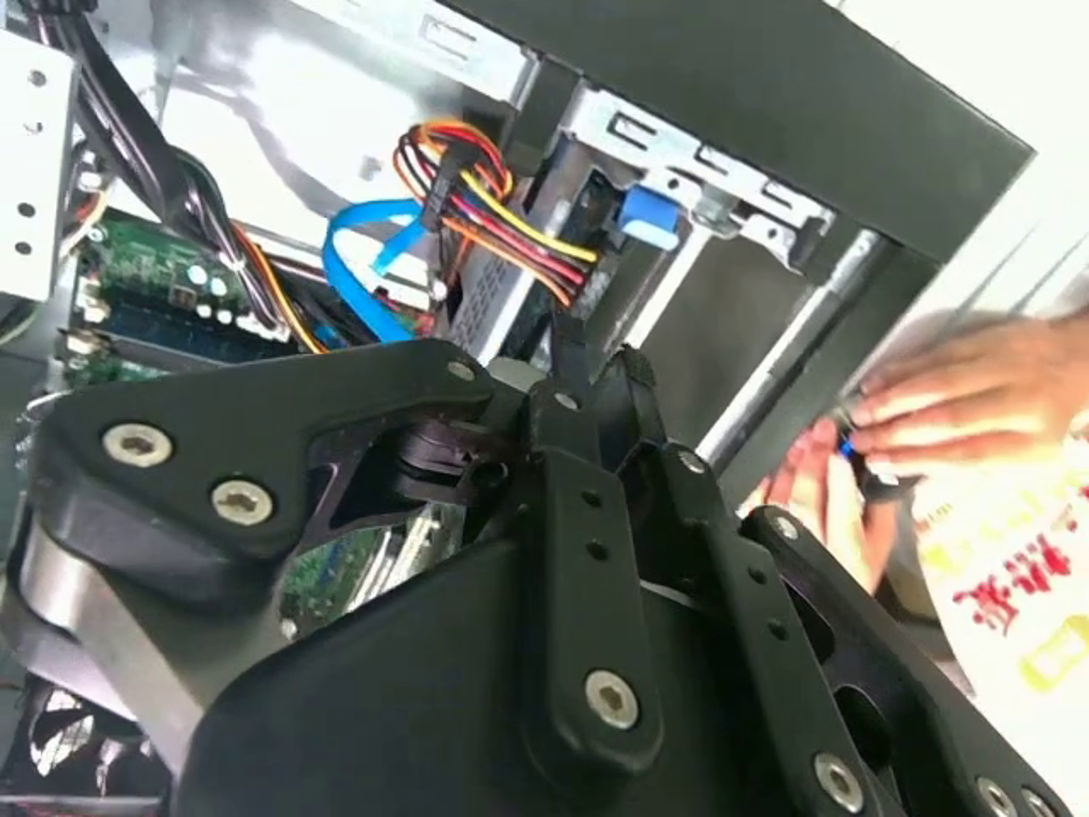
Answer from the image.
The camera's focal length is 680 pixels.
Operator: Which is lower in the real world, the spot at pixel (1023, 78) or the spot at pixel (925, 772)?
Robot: The spot at pixel (1023, 78).
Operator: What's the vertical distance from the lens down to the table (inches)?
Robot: Roughly 13.0 inches.
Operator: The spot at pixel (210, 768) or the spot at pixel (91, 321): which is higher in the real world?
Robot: The spot at pixel (210, 768).
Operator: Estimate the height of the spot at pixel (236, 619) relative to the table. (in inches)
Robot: Roughly 11.1 inches.
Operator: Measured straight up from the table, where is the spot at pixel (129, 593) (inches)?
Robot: Roughly 11.1 inches.
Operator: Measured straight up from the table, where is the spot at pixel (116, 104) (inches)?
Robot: Roughly 5.0 inches.
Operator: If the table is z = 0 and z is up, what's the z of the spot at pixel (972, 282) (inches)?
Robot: Roughly 0.0 inches.
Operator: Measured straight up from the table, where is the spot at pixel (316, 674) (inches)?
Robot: Roughly 11.5 inches.
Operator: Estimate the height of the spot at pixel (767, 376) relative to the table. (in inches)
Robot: Roughly 6.6 inches.
